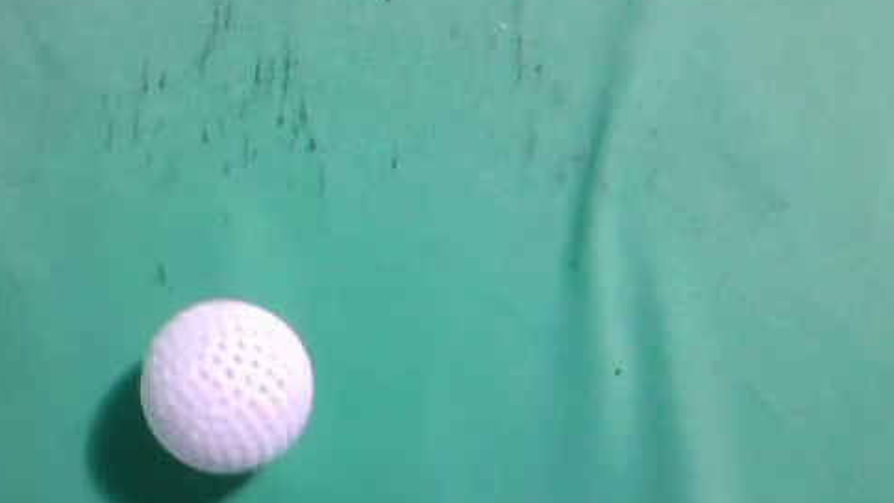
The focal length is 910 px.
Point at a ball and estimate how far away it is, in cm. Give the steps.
Position in the image: (228, 383)
Edges: (226, 300), (226, 474)
Apparent span = 474 - 300 = 174 px
True span ~ 4.0 cm
Depth = focal length * true span / apparent span = 910 * 4.0 / 174 = 20.9 cm
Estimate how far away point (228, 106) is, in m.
0.240
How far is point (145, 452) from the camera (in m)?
0.235
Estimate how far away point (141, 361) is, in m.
0.236
